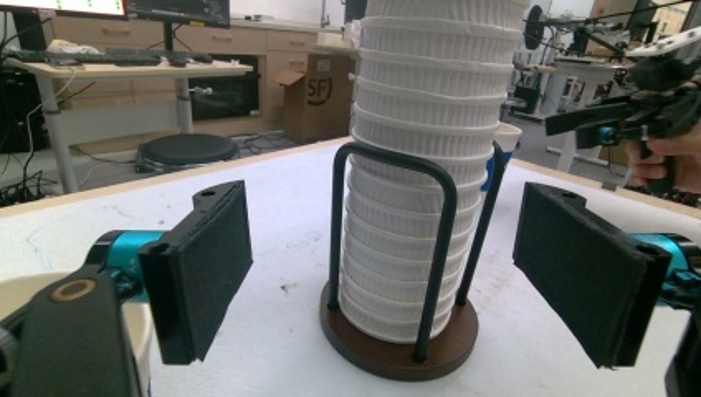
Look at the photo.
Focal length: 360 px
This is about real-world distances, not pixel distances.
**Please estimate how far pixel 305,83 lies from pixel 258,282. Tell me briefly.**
It comes to 96.9 in.

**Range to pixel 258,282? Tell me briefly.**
Its depth is about 10.9 in.

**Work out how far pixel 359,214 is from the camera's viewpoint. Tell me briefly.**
About 7.8 in.

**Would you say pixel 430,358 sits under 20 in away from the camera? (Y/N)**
Y

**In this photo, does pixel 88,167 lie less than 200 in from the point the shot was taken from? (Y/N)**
Y

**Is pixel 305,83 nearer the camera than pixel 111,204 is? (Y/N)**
N

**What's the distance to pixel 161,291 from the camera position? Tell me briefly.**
It's roughly 2.6 in from the lens.

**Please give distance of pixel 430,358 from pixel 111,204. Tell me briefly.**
I get 13.6 in.

